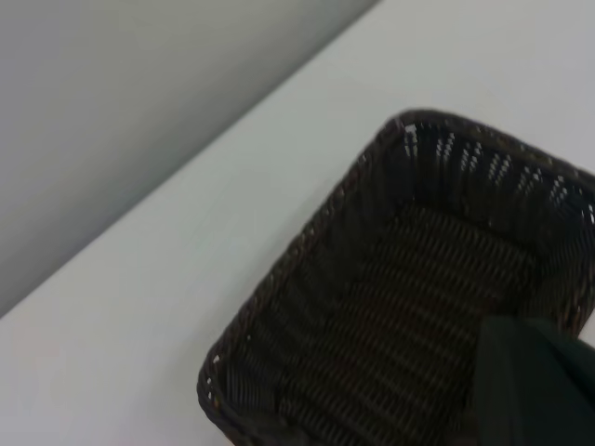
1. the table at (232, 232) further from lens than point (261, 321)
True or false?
True.
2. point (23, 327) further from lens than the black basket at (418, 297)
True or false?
True.
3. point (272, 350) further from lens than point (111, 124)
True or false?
False.
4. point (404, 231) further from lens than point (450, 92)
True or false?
False.
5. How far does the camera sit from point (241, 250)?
The camera is 0.62 meters from point (241, 250).
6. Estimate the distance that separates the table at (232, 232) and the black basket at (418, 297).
Around 0.23 meters, point to point.
